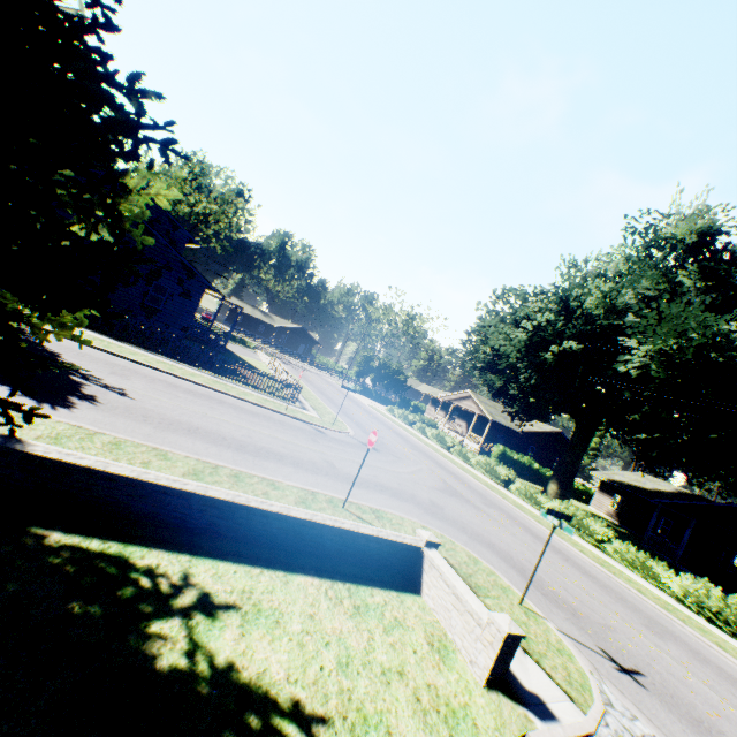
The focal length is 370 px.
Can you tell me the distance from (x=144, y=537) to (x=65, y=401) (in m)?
5.76

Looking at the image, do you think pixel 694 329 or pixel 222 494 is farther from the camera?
pixel 694 329

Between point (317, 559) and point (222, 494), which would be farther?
point (317, 559)

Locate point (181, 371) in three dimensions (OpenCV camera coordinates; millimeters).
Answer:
(-9045, 139, 17812)

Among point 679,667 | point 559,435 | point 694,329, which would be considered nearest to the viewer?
point 679,667

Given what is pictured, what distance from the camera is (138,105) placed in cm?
491

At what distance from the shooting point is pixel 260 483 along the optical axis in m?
9.36

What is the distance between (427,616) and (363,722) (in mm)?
2981

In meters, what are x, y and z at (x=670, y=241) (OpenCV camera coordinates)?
(19.58, -8.24, 23.88)

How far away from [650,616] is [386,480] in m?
10.2

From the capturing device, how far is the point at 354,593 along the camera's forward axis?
673cm

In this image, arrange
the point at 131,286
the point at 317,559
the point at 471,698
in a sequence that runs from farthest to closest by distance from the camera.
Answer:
the point at 131,286
the point at 317,559
the point at 471,698

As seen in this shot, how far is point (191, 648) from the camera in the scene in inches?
170

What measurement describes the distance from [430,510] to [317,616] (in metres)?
8.59

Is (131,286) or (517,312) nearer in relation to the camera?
(131,286)

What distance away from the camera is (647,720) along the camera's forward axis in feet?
22.4

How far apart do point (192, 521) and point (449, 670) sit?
484 centimetres

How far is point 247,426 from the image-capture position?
13992mm

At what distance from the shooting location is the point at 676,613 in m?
14.3

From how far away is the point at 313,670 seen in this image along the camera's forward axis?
187 inches

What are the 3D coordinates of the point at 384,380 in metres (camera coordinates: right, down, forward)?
(2.47, 1.92, 58.44)

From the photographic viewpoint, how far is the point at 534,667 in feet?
22.2

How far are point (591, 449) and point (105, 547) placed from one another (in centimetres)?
9044
